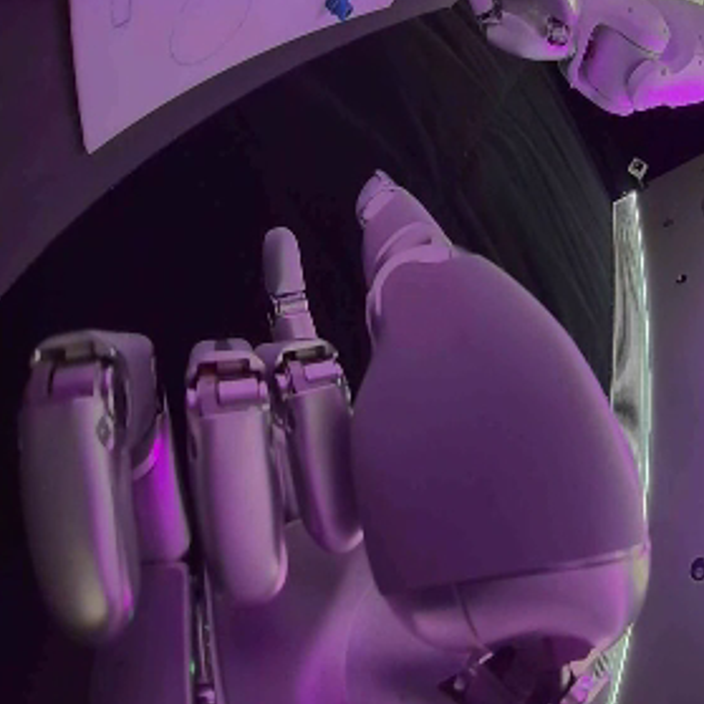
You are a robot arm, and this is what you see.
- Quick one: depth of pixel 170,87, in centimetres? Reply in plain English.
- In this image, the depth of pixel 170,87 is roughly 18.6 centimetres.
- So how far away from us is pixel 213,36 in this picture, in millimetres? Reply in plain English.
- The z-distance from the camera to pixel 213,36 is 179 millimetres.
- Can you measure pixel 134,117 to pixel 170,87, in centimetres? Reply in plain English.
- In the real scene, pixel 134,117 and pixel 170,87 are separated by 3.0 centimetres, point to point.
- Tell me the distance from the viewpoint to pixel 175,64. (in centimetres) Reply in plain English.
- The range from the camera to pixel 175,64 is 17.1 centimetres.
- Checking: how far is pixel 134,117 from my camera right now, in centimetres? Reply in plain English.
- Measured from the camera, pixel 134,117 is 17.9 centimetres away.
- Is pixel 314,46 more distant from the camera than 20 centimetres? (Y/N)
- Y
